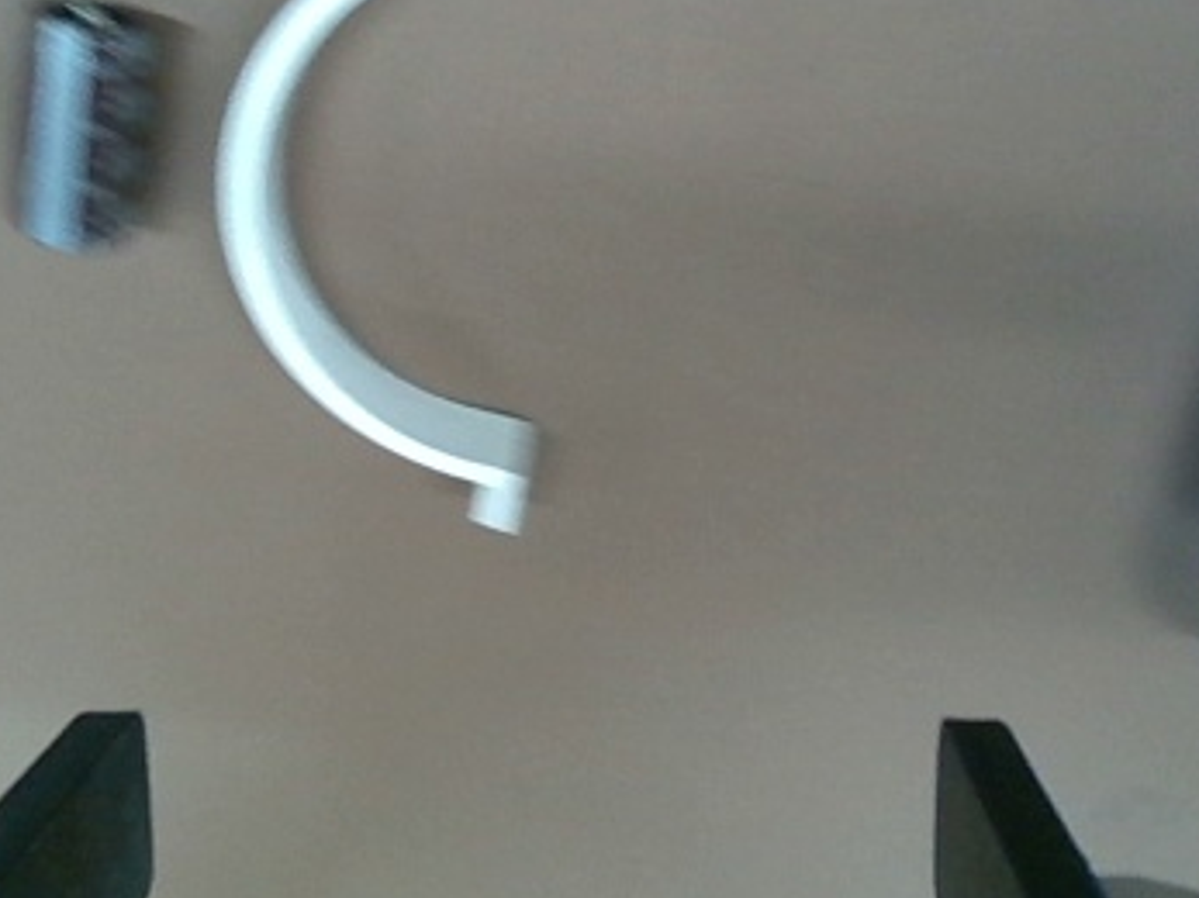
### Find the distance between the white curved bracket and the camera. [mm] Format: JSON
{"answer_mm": 355}

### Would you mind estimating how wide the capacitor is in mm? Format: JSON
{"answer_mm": 38}

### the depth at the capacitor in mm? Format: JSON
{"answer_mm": 343}

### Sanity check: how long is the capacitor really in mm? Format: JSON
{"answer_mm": 65}

